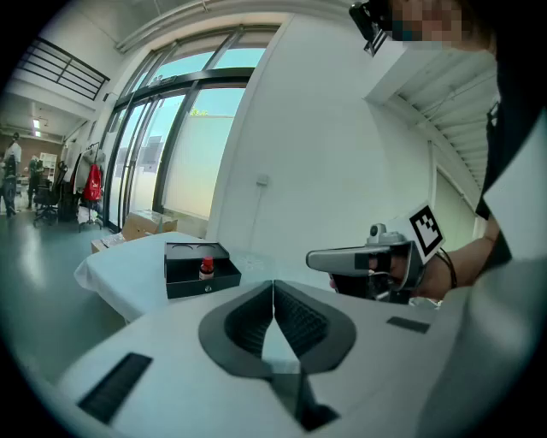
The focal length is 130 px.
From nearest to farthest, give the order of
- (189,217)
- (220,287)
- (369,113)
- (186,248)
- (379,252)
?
(379,252), (220,287), (186,248), (369,113), (189,217)

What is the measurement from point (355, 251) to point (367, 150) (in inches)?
50.16

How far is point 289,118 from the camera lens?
937mm

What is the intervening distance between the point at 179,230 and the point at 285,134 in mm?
1753

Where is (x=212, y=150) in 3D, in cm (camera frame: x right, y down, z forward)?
(-70.4, -77.1, 130.3)

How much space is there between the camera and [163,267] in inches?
15.32

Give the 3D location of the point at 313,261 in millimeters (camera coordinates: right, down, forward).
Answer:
(47, 51, 144)

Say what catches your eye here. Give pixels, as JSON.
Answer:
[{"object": "black box", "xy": [200, 268]}]

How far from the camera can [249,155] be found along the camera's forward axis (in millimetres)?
974

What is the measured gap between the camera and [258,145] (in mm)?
965

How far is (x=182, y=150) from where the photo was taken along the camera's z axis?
4.317 feet

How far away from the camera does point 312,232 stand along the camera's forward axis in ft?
3.288

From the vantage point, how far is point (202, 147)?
130.4 cm

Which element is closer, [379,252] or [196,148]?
[379,252]

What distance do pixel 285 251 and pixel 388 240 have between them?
92.0cm

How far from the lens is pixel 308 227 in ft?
3.285

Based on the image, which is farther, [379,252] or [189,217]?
[189,217]

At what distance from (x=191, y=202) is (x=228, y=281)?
4.426 feet
